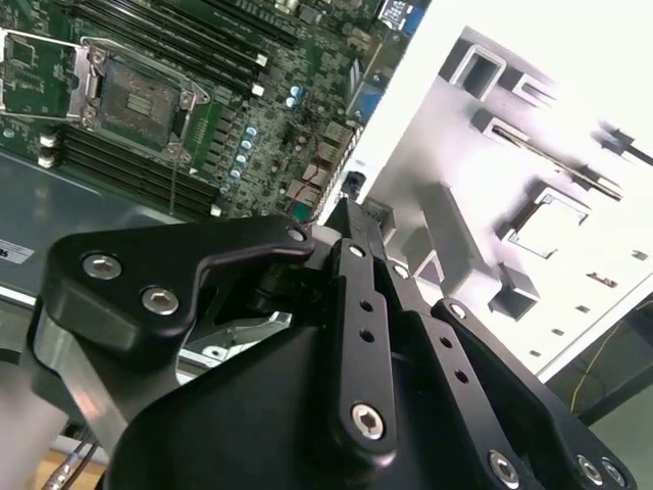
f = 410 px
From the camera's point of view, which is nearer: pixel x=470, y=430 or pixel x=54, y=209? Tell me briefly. Pixel x=470, y=430.
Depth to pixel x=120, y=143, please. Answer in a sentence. It's 34.5 cm away.
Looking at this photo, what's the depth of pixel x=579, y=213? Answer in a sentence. Pixel x=579, y=213 sits about 36.7 cm away.
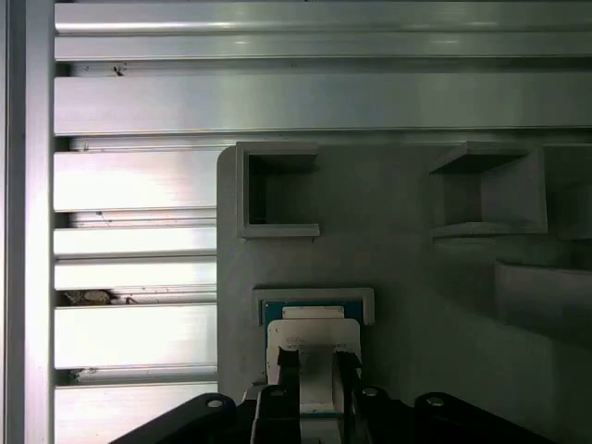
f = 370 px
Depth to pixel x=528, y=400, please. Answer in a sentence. It's 18.5 cm away.
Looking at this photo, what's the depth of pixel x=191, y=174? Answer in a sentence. Pixel x=191, y=174 sits about 19.0 cm away.
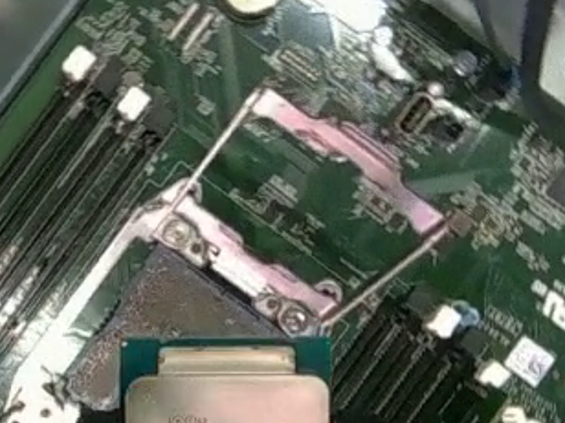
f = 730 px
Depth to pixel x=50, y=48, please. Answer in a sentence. It's 22.7 cm away.
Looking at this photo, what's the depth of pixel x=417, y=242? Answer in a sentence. Pixel x=417, y=242 sits about 24.6 cm away.
